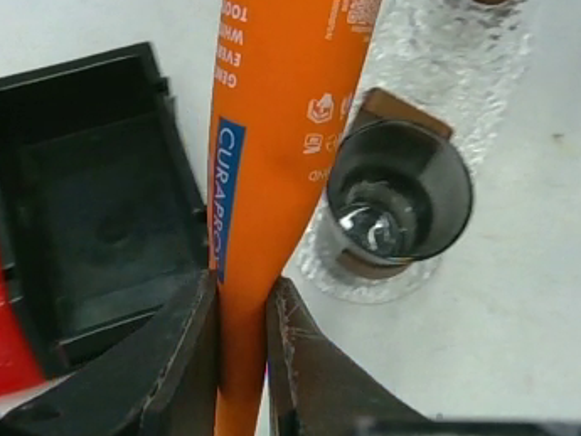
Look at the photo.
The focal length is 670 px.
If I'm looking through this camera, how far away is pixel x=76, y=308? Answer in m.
0.433 metres.
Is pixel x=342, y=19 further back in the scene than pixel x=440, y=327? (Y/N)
N.
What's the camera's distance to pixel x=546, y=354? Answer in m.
0.458 metres.
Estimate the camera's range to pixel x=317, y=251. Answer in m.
0.457 metres.
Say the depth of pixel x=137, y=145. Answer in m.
0.472 metres.
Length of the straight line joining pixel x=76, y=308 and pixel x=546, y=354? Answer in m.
0.319 metres.
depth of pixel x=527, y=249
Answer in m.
0.480 metres.
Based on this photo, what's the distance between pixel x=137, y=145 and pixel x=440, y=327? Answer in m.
0.247 metres.
